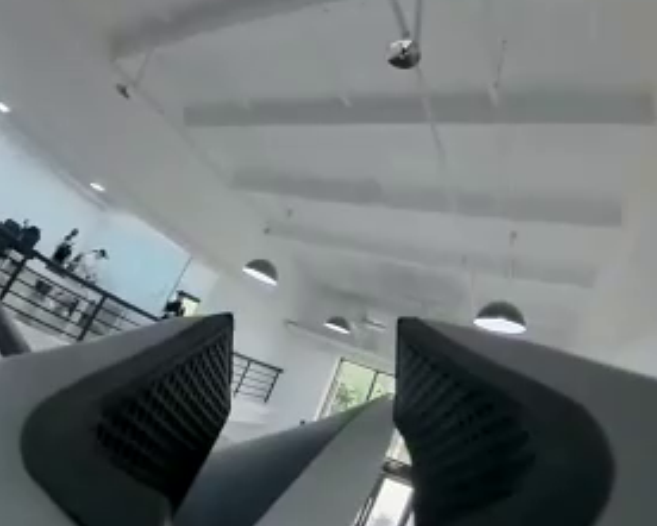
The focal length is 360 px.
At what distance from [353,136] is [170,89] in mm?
2859

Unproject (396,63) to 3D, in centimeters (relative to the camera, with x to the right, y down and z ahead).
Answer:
(41.2, -111.9, 182.8)

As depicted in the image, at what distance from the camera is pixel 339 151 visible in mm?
4499

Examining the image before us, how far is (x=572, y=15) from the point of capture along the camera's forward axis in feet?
6.285

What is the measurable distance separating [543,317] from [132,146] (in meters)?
7.698

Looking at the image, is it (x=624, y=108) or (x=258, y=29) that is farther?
(x=258, y=29)

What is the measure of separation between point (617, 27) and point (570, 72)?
569 mm

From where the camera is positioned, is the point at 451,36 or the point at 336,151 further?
the point at 336,151

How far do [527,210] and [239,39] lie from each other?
12.854 feet

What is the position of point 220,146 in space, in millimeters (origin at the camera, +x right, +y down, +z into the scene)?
(-1770, -1829, 5461)

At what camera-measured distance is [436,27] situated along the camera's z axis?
242.0 centimetres

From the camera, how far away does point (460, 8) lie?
2181 millimetres

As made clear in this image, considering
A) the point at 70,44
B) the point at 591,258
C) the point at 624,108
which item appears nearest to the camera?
the point at 624,108

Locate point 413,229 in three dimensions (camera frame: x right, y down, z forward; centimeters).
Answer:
(129.4, -47.6, 553.0)

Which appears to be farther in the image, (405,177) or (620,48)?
(405,177)

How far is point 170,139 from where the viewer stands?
17.131ft

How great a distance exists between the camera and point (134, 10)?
3.129 metres

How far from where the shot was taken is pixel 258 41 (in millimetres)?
3152

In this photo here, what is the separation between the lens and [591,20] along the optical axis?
189.3 cm

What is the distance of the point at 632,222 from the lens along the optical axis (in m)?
3.489

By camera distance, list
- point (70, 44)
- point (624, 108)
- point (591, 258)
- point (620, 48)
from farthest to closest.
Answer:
point (591, 258)
point (70, 44)
point (624, 108)
point (620, 48)

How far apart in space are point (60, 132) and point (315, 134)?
12.072ft

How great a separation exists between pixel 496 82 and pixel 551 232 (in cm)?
246.0
